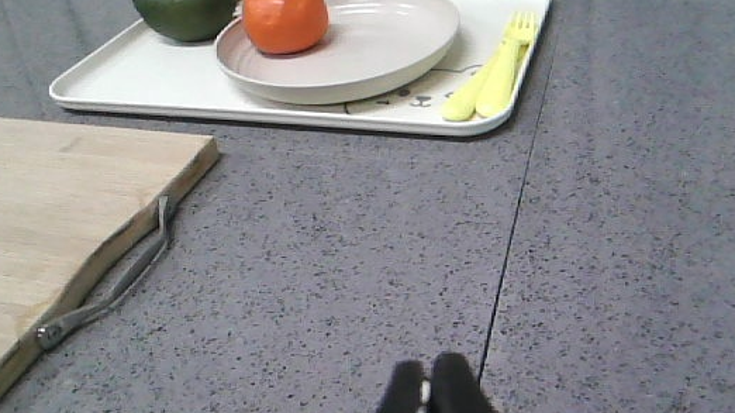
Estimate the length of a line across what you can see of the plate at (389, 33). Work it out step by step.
Real size ~ 19.3 cm
Opposite edges: (220, 64), (458, 24)
Size in the image = sqrt((458 - 220)**2 + (64 - 24)**2) = 241 px
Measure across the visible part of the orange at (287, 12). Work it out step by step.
Real size ~ 6.9 cm
Opposite edges: (242, 24), (324, 4)
Size in the image = sqrt((324 - 242)**2 + (24 - 4)**2) = 84 px
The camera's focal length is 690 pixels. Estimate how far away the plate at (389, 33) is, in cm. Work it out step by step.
Distance = focal length * real size / size in the image = 690 * 19.3 / 241 = 55.3 cm
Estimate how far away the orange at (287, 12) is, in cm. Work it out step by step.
Distance = focal length * real size / size in the image = 690 * 6.9 / 84 = 56.7 cm
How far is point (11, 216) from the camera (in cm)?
41.8
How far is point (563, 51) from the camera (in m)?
0.570
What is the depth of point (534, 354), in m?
0.323
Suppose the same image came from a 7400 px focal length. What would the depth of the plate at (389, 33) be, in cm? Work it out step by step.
Distance = focal length * real size / size in the image = 7400 * 19.3 / 241 = 592.6 cm
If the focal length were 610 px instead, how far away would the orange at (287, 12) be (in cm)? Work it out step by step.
Distance = focal length * real size / size in the image = 610 * 6.9 / 84 = 50.1 cm
